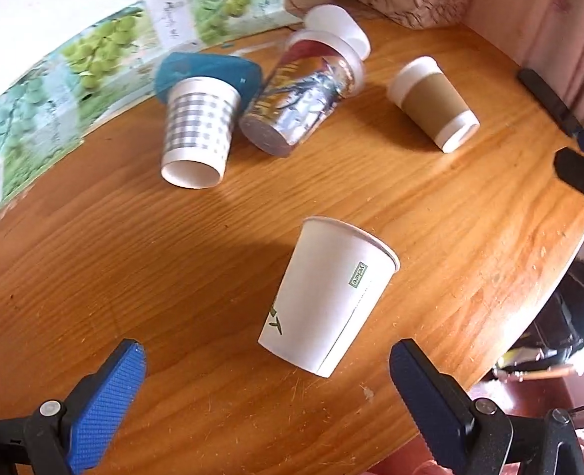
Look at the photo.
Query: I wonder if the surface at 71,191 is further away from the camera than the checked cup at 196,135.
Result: yep
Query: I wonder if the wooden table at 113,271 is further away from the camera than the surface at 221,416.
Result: yep
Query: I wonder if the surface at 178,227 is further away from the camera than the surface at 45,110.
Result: nope
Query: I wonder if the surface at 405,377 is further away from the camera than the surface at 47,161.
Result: nope
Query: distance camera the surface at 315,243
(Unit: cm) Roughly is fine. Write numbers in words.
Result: eighteen centimetres
